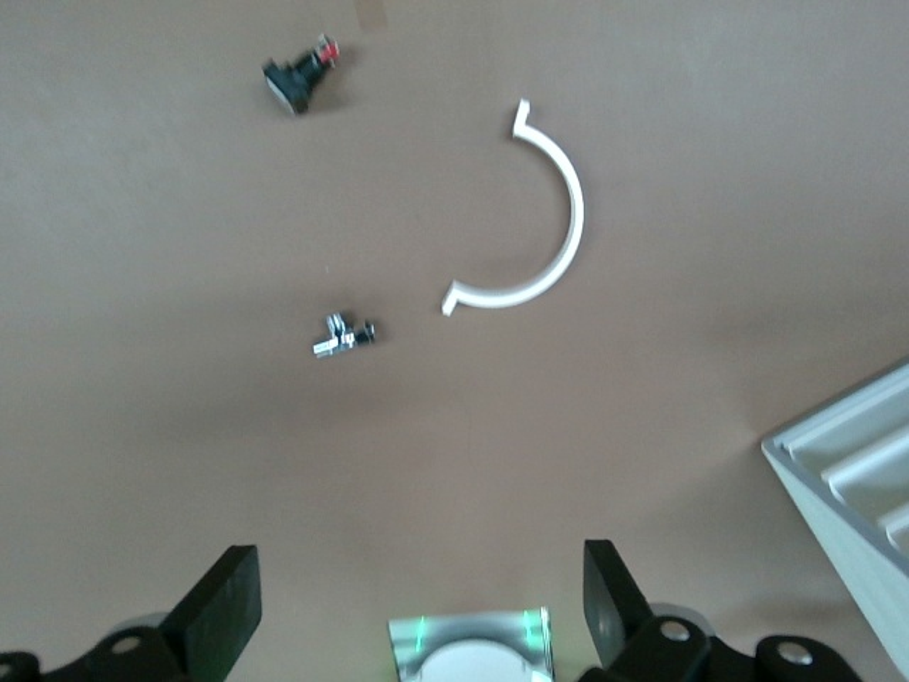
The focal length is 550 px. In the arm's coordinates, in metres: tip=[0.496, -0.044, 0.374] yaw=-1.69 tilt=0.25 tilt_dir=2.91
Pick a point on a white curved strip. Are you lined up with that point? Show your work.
White curved strip: pixel (465, 294)
Where the gripper would land: (458, 281)
Gap right in the image ≈ 0.006 m
Gap up in the image ≈ -0.010 m
Image right, in the arm's axes = (cos(yaw), sin(yaw)) = (cos(-1.69), sin(-1.69)) = (-0.119, -0.993)
Image up, in the arm's axes = (-sin(yaw), cos(yaw)) = (0.993, -0.119)
Move = gap right * image right + gap up * image up = 0.006 * (-0.119, -0.993) + (-0.010) * (0.993, -0.119) = (-0.011, -0.005) m
Target = tip + move = (0.496, -0.044) + (-0.011, -0.005) = (0.485, -0.049) m
Length of the move = sqrt((-0.011)^2 + (-0.005)^2) = 0.012 m
Lined up (within 0.02 m)? 0.012 < 0.02, so yes
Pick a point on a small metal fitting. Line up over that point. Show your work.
Small metal fitting: pixel (345, 337)
Where the gripper would land: (458, 281)
Gap right in the image ≈ -0.108 m
Gap up in the image ≈ -0.050 m
Image right, in the arm's axes = (cos(yaw), sin(yaw)) = (cos(-1.69), sin(-1.69)) = (-0.119, -0.993)
Image up, in the arm's axes = (-sin(yaw), cos(yaw)) = (0.993, -0.119)
Move = gap right * image right + gap up * image up = -0.108 * (-0.119, -0.993) + (-0.050) * (0.993, -0.119) = (-0.037, 0.113) m
Target = tip + move = (0.496, -0.044) + (-0.037, 0.113) = (0.459, 0.069) m
Length of the move = sqrt((-0.037)^2 + 0.113^2) = 0.119 m
Lined up before the move (within 0.02 m)? 0.119 >= 0.02, so no
